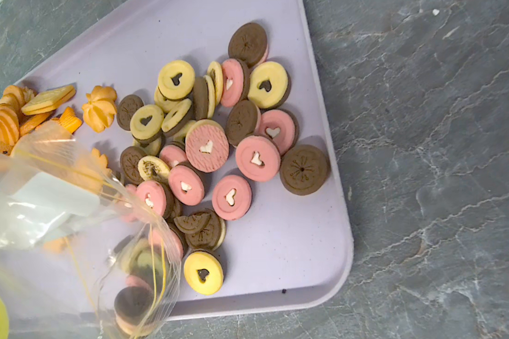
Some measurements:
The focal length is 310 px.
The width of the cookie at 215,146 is 3.1 cm.
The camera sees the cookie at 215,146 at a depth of 22.4 cm.
